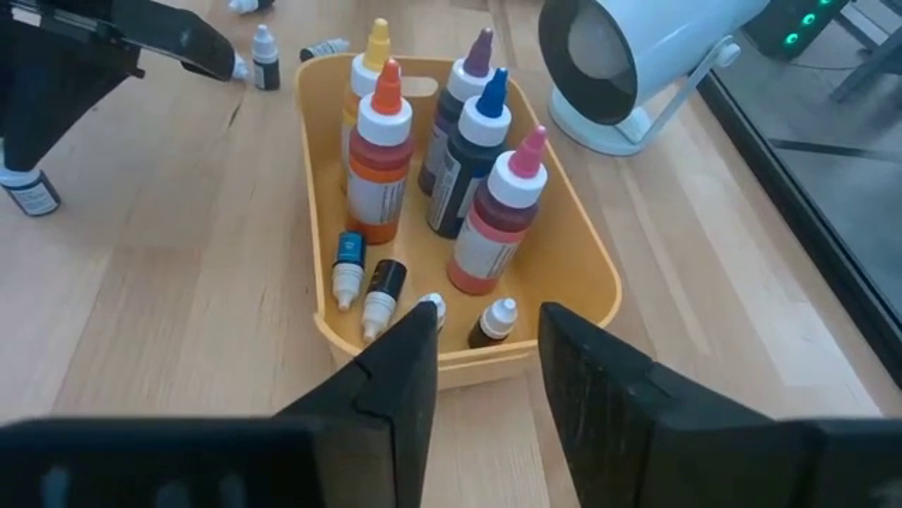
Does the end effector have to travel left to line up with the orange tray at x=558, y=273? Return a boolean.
False
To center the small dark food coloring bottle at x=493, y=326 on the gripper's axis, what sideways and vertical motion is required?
14 mm to the right, 72 mm down
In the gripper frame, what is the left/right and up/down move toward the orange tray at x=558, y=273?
53 mm to the right, 48 mm down
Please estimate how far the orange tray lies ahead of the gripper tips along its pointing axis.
150 mm
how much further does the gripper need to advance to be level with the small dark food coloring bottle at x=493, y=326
130 mm
